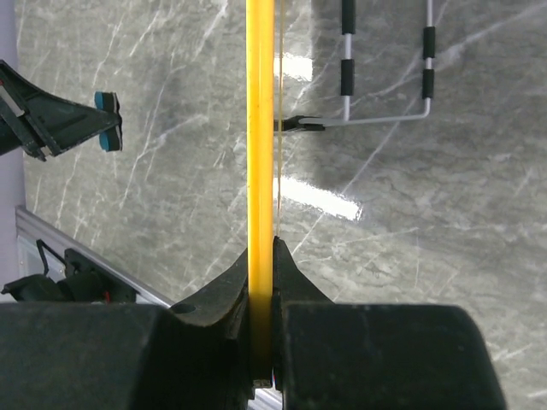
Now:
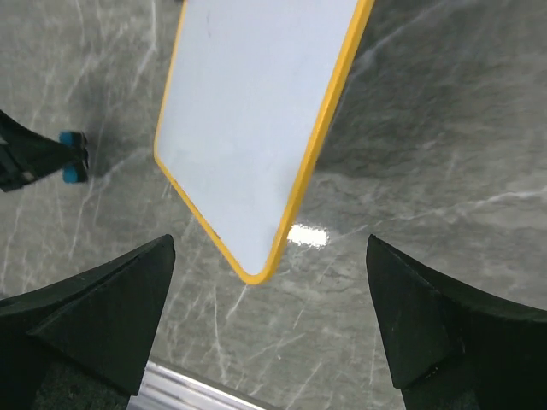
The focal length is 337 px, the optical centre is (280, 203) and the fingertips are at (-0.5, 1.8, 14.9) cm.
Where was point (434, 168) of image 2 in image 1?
[503, 182]
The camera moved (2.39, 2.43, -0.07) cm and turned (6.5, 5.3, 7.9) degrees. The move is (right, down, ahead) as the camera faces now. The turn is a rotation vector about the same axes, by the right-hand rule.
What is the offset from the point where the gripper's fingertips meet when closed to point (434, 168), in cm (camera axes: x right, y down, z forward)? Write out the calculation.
Match in image 1: (503, 182)
Lens distortion: small
Without the rotation = (503, 182) rotated by (-6.5, -5.3, -7.9) degrees = (458, 194)
Shift in y = 194 − 168 = 26 px
Pixels from centre = 194 − 203 = -9 px
Depth = (focal length × move down − pixels from centre × move ahead) / shift = (337 × 2.43 − (-9) × (-0.07)) / 26 = (818.91 − 0.63) / 26 = 818.28 / 26 = 31.5 cm
Right of the camera ≈ 14.6 cm
Down from the camera ≈ -3.3 cm
Offset = (right, down, depth) − fingertips = (14.6, -3.3, 31.5) − (-0.5, 1.8, 14.9) = (15.1, -5.1, 16.6) cm
Between the fingers? no
